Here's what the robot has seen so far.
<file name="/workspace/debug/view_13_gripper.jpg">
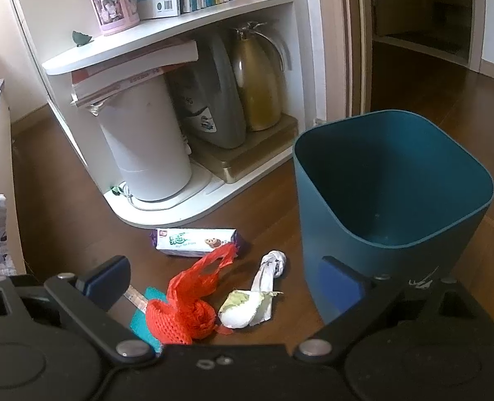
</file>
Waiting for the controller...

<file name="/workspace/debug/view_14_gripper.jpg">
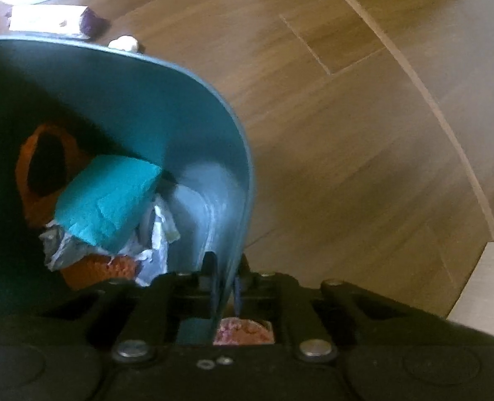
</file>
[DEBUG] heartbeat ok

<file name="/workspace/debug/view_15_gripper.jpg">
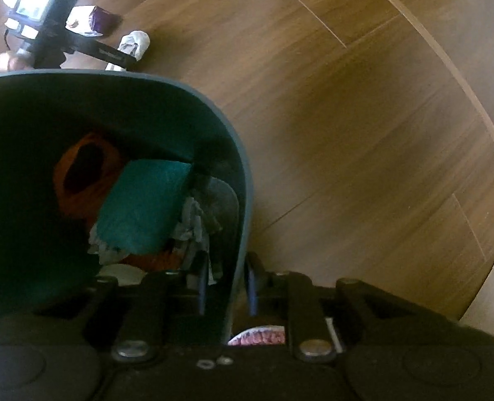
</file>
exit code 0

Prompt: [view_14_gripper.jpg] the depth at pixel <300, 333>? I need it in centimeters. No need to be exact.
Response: Approximately 7 cm.

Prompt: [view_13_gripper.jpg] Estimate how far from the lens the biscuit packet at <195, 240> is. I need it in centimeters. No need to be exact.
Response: 64 cm from the camera.

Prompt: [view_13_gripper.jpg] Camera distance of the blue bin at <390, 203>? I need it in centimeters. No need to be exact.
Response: About 56 cm from the camera.

